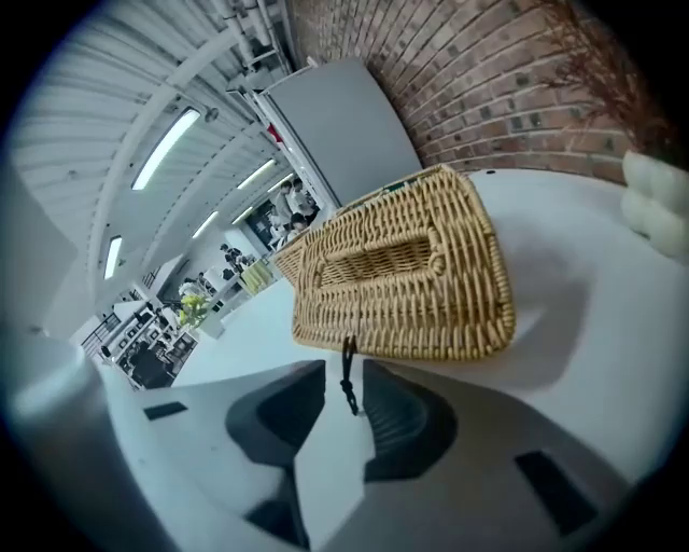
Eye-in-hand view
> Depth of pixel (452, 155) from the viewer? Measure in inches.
~21.5 inches.
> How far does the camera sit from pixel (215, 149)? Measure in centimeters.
~201.2 centimeters.
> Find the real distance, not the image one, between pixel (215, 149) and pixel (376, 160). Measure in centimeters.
~337.0 centimeters.
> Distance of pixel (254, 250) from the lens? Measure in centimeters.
~463.6 centimeters.
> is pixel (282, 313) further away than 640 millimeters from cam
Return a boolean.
False
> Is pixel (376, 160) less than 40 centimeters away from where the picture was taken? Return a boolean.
False
